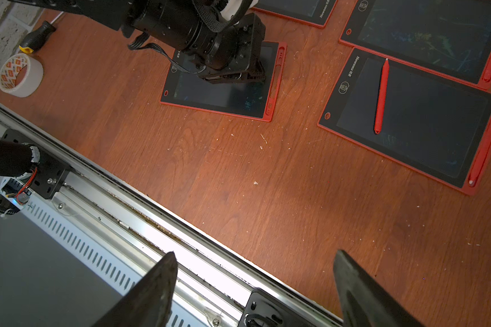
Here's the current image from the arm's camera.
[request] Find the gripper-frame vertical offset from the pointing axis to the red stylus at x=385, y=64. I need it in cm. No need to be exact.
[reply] In the gripper frame, the vertical correction needed to align with the red stylus at x=385, y=64 is 7 cm up.
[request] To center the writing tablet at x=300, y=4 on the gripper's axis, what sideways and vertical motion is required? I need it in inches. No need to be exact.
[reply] Move the gripper 3 in to the right and 6 in up.
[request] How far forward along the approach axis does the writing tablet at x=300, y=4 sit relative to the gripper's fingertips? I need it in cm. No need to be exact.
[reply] Approximately 36 cm.
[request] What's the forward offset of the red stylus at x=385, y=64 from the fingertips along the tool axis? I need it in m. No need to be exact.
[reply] It's 0.27 m.
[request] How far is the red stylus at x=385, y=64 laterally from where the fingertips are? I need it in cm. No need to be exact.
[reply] 20 cm to the right, approximately.
